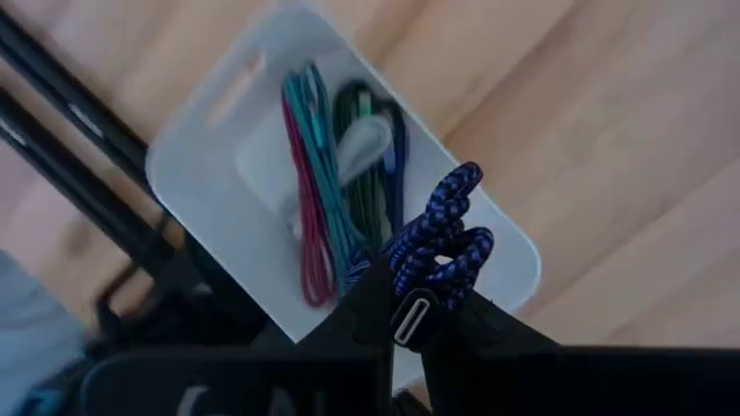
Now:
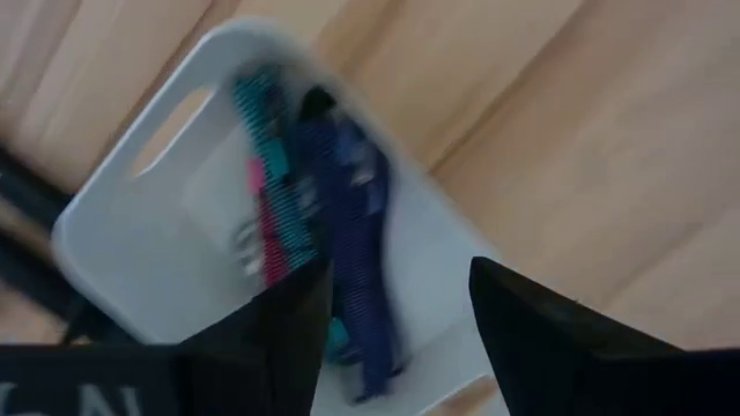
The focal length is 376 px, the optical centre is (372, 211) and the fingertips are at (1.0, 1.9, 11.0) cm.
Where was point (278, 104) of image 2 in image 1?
[321, 81]
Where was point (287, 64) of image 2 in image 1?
[327, 51]
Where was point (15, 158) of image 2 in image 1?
[115, 115]
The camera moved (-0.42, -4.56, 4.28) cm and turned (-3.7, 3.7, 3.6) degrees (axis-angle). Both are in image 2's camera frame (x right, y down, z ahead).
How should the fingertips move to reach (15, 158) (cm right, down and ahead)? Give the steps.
In image 1: (115, 115)
Lens distortion: small
Without the rotation = (115, 115) rotated by (3.7, -3.7, -3.6) degrees = (66, 102)
Parallax in y = 102 - 158 = -56 px
Pixels from centre = 102 - 211 = -109 px
Depth = (focal length * move down - pixels from centre * move ahead) / parallax = (376 * (-4.56) - (-109) * 4.28) / (-56) = (-1714.56 - (-466.52)) / (-56) = -1248.04 / (-56) = 22.3 cm
Right of the camera ≈ -21.5 cm
Down from the camera ≈ -3.1 cm
From the fingertips = (right, down, depth) - fingertips = (-21.5, -3.1, 22.3) - (1.0, 1.9, 11.0) = (-22.5, -5.0, 11.3) cm
Would closing now pinch that exact spot? no
